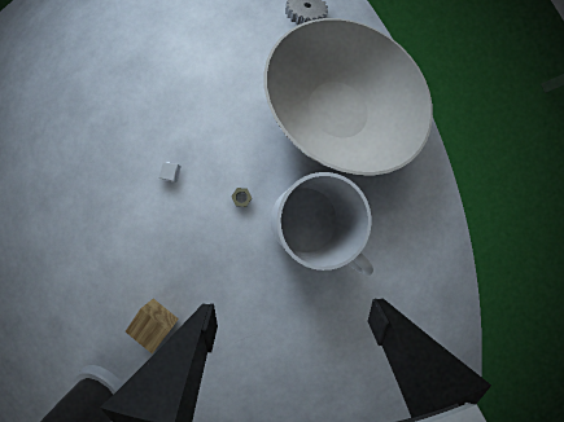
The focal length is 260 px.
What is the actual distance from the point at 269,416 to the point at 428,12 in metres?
1.78

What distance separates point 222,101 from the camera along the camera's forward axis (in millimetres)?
287

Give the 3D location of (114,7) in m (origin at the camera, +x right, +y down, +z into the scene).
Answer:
(-0.264, -0.332, 0.274)

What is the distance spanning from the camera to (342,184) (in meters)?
0.22

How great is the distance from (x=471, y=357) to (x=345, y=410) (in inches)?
9.13

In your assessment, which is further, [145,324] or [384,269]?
[384,269]

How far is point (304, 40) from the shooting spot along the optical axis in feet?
0.83

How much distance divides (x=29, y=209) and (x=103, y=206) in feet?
0.48

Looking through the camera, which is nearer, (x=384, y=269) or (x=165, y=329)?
(x=165, y=329)

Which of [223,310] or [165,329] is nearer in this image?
[165,329]

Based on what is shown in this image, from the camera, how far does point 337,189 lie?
0.785 feet

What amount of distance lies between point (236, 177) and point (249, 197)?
0.094 ft

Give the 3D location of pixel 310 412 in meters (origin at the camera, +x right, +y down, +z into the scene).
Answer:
(0.041, 0.274, 0.287)

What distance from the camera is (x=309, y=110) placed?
29.3 centimetres

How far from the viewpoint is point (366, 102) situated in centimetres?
30.0

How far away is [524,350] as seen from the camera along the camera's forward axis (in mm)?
1040

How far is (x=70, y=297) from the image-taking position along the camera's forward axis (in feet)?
0.85

